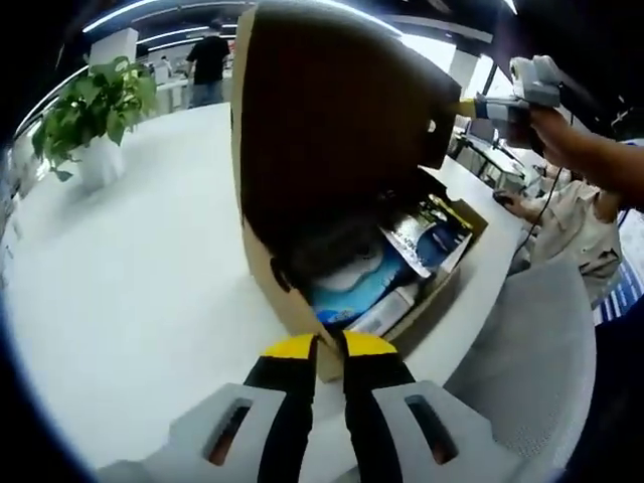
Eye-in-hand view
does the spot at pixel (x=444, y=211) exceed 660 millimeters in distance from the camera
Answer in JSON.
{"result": false}

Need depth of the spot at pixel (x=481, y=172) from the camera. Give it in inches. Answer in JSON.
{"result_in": 64.8}

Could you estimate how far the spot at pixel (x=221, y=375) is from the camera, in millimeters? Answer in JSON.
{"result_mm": 148}

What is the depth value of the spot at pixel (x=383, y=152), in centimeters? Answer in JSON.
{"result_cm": 24.9}

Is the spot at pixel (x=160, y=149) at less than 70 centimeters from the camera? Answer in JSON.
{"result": true}

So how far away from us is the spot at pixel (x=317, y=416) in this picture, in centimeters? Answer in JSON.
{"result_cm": 14.1}

